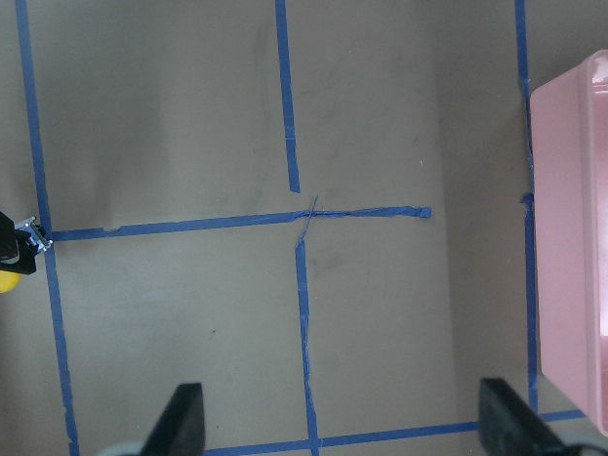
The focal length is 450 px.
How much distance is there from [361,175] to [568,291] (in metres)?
0.22

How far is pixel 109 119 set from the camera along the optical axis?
43.2 centimetres

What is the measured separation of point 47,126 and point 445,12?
0.40 metres

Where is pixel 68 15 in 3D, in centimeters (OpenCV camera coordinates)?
(-22.0, -19.9, 42.2)

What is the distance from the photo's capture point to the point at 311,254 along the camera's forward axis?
454mm

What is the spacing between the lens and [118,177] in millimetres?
437

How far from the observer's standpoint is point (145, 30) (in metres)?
0.43

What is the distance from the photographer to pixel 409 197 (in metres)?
0.45

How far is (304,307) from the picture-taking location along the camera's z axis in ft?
1.50

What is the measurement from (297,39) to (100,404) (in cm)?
41.1

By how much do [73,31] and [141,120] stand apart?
0.334 ft

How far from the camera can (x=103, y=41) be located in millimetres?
426

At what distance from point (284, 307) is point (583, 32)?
0.41 meters

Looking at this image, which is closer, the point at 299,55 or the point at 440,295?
the point at 299,55

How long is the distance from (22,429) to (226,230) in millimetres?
288

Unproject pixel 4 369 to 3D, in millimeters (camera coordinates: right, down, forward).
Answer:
(-298, 141, 447)

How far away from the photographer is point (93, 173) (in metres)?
0.44

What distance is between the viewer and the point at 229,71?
43.4 centimetres

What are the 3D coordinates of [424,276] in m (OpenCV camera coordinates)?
(0.122, 0.050, 0.462)
